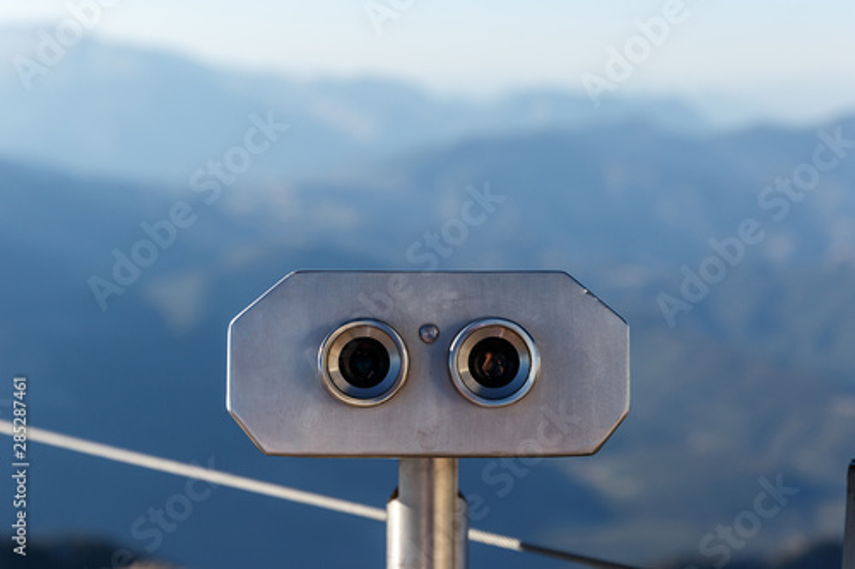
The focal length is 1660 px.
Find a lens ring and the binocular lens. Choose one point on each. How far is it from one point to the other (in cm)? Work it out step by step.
Lens ring: at (363, 363), depth ≈ 84.7 cm
Binocular lens: at (493, 363), depth ≈ 84.7 cm
Difference across the image ≈ 6.6 cm
Depth difference = 84.7 - 84.7 = 0.0 cm
Straight-line distance = sqrt(difference across the image^2 + depth difference^2) = sqrt(6.6^2 + 0.0^2) = 6.6 cm
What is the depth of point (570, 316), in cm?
84.7
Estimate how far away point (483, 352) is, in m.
0.848
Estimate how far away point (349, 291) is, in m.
0.840
